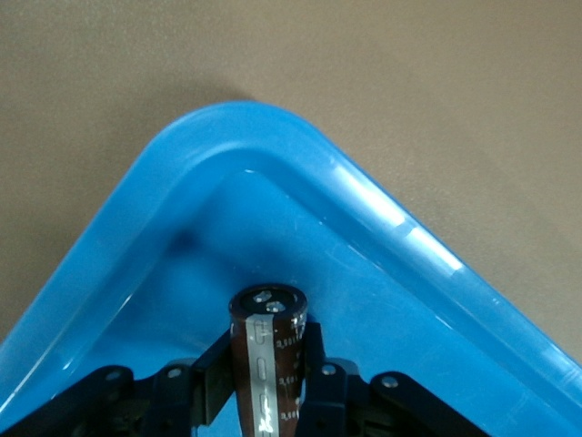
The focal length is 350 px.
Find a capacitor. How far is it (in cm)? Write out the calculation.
Location: (267, 313)
Endpoints: (233, 360), (301, 360)
Apparent size = 301 - 233 = 68 px
Real size: about 2.5 cm
Distance = focal length * real size / apparent size = 350 * 2.5 / 68 = 12.9 cm
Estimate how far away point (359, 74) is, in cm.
13.3
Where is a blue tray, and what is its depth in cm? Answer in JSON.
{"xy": [239, 198], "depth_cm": 13.7}
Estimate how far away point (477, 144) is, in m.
0.147
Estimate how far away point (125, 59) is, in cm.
12.1
